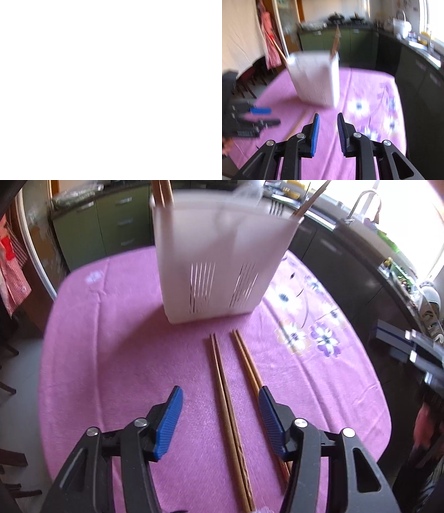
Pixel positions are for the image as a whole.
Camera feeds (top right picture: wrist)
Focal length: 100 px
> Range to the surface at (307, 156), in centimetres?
6.2 centimetres
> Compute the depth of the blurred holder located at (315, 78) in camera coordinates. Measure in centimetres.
24.8 centimetres
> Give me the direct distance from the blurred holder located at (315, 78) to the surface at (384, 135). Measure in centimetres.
24.5 centimetres
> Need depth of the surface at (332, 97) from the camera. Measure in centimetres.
28.2 centimetres
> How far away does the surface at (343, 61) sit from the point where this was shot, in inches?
74.4 inches
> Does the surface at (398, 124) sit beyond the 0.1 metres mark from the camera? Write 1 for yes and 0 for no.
1
